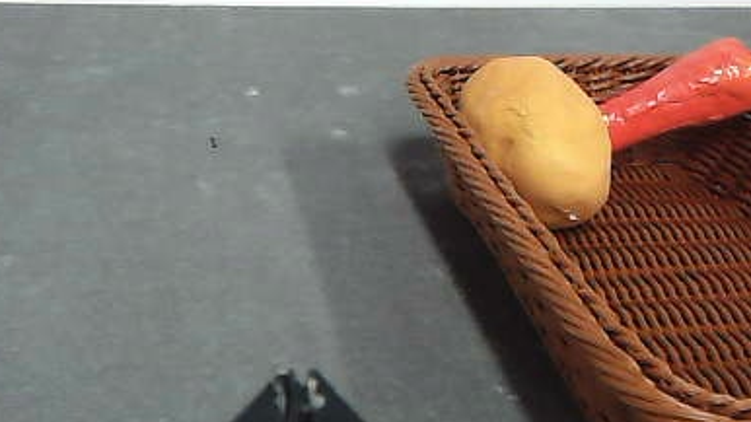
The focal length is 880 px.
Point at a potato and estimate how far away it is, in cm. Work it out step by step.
Location: (541, 129)
Edges: (486, 62), (602, 204)
Apparent span = √((602 − 486)² + (204 − 62)²) = 183 px
True span ≈ 8.7 cm
Distance from the camera = focal length × true span / apparent span = 880 × 8.7 / 183 = 41.8 cm
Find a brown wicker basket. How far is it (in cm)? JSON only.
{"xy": [718, 317], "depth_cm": 35.9}
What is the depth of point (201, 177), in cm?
46.9
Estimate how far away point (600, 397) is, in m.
0.280
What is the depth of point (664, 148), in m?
0.484
